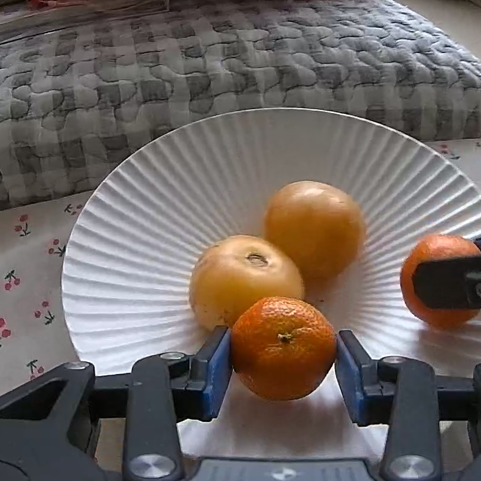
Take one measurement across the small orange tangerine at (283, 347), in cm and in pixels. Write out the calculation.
Physical span ≈ 3.4 cm
Edge pixels: (283, 297), (283, 400)
Span in the image = 400 − 297 = 103 px
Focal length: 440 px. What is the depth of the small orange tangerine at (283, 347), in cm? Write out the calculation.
Depth = focal length × physical span / span in the image = 440 × 3.4 / 103 = 14.5 cm
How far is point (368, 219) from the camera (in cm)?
23.9
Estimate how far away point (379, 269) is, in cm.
22.3
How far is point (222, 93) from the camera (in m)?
0.276
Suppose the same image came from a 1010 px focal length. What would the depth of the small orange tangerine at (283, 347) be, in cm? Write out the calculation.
Depth = focal length × physical span / span in the image = 1010 × 3.4 / 103 = 33.3 cm
